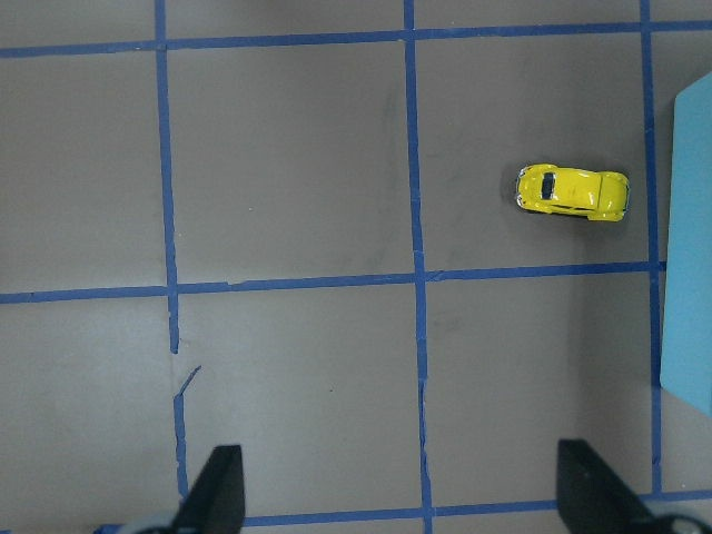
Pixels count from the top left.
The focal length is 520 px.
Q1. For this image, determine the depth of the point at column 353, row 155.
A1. 51.2 centimeters

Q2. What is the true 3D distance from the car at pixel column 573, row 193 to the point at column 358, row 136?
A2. 21.0 centimeters

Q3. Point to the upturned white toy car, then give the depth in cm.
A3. not in frame

